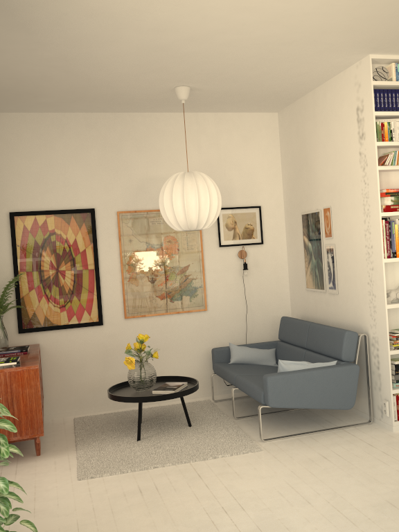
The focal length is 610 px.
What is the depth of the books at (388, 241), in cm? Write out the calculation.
Edge pixels: (387, 219), (388, 258)
Physical span ~ 31.2 cm
Span in pixels = sqrt((388 - 387)**2 + (258 - 219)**2) = 39 px
Depth = focal length * physical span / span in pixels = 610 * 31.2 / 39 = 488.0 cm
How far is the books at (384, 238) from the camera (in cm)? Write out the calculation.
Edge pixels: (383, 218), (385, 258)
Physical span ~ 31.7 cm
Span in pixels = sqrt((385 - 383)**2 + (258 - 218)**2) = 40 px
Depth = focal length * physical span / span in pixels = 610 * 31.7 / 40 = 483.4 cm
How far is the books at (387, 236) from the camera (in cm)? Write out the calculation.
Edge pixels: (386, 218), (388, 258)
Physical span ~ 31.2 cm
Span in pixels = sqrt((388 - 386)**2 + (258 - 218)**2) = 40 px
Depth = focal length * physical span / span in pixels = 610 * 31.2 / 40 = 475.8 cm
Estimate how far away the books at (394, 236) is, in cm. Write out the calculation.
Edge pixels: (392, 220), (394, 257)
Physical span ~ 29.6 cm
Span in pixels = sqrt((394 - 392)**2 + (257 - 220)**2) = 37 px
Depth = focal length * physical span / span in pixels = 610 * 29.6 / 37 = 488.0 cm
